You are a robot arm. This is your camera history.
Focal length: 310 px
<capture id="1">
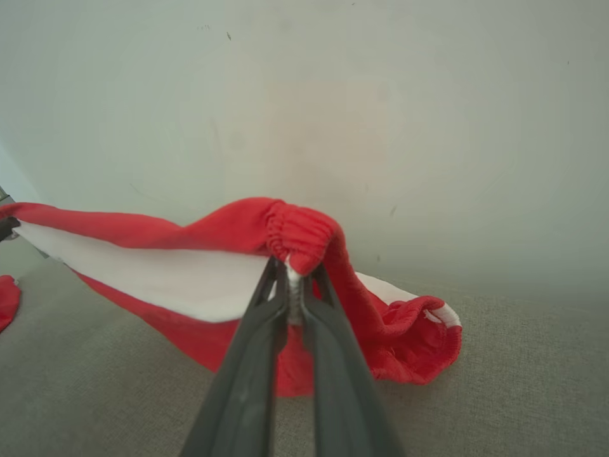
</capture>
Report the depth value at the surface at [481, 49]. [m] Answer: 0.256
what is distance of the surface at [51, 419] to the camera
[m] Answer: 0.191
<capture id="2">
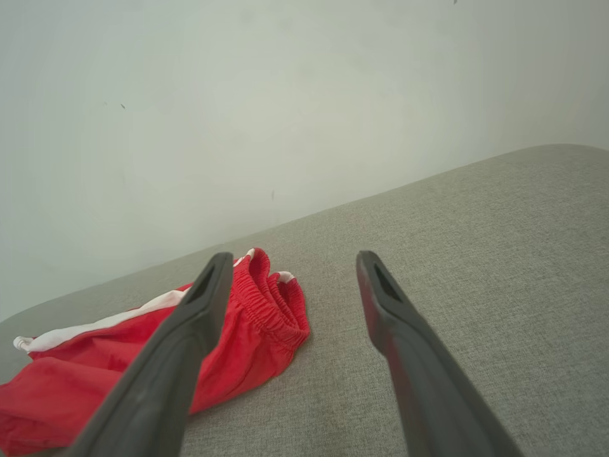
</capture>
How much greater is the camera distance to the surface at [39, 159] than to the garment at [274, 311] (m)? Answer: 0.349
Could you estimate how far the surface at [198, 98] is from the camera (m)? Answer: 0.498
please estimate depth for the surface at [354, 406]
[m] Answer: 0.178
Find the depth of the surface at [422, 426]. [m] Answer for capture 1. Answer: 0.153
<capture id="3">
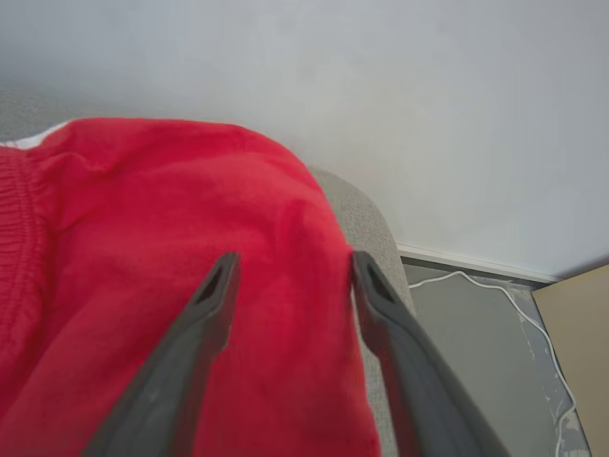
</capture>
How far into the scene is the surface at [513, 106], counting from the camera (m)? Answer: 0.403
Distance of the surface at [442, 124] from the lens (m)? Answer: 0.421
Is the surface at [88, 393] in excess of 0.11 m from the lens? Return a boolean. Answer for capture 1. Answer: True
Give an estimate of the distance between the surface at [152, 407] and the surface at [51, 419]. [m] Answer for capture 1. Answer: 0.072
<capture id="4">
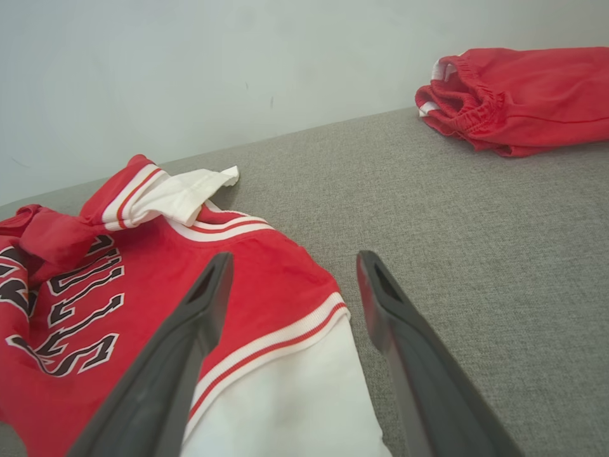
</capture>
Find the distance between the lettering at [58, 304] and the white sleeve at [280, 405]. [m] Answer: 0.190
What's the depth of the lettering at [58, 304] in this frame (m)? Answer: 0.220
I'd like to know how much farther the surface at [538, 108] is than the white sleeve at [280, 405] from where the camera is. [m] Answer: 0.071
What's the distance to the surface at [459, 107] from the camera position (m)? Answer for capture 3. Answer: 0.397
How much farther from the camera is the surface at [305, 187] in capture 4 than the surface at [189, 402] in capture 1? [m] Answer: 0.075
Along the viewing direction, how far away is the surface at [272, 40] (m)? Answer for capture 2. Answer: 0.458
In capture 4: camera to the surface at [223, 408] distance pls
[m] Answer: 0.135
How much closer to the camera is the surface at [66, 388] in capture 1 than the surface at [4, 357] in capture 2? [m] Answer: 0.170
